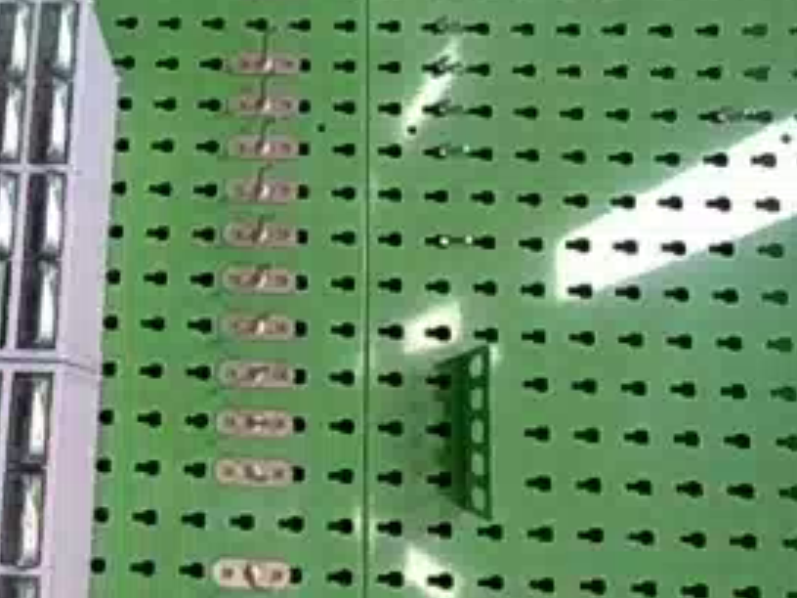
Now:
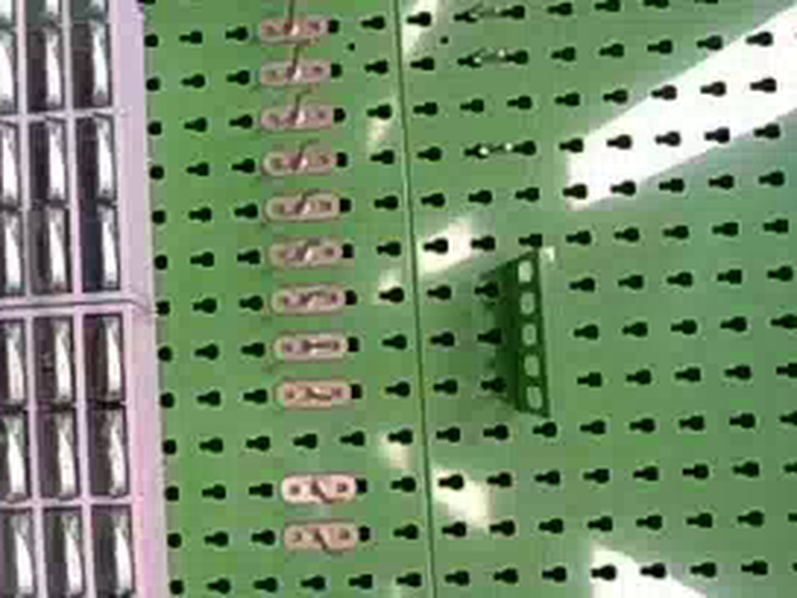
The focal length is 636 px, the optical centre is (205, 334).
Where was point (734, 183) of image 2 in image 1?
[689, 296]
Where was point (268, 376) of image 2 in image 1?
[209, 450]
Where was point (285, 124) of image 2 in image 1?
[249, 196]
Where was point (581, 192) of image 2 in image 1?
[539, 290]
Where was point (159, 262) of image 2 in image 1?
[109, 322]
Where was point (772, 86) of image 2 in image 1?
[726, 205]
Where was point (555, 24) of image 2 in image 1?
[520, 126]
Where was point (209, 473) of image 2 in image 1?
[140, 547]
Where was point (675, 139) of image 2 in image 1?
[632, 247]
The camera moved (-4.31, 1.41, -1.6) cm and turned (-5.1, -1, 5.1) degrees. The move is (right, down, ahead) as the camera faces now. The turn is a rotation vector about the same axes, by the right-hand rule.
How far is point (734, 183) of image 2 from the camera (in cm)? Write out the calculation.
In image 1: (689, 296)
Lens distortion: too large to triangulate
Estimated depth ≈ 65.2 cm
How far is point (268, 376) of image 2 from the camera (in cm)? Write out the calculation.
In image 1: (209, 450)
Lens distortion: small
Corrected for the turn = (209, 450) rotated by (5.1, 1, -5.1) degrees = (228, 391)
Parallax in x = 228 - 268 = -40 px
Pixels from centre = 228 - 205 = 23 px
Depth = (focal length · move right - pixels from centre · move ahead) / parallax = (636 · (-4.31) - 23 · (-1.6)) / (-40) = (-2741.16 - (-36.8)) / (-40) = -2704.36 / (-40) = 67.6 cm
